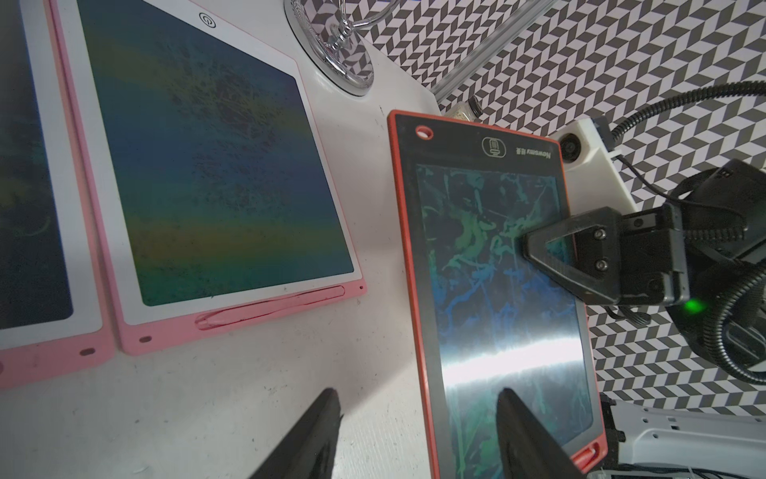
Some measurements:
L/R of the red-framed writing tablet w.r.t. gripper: right
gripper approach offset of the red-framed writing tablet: 7.8 cm
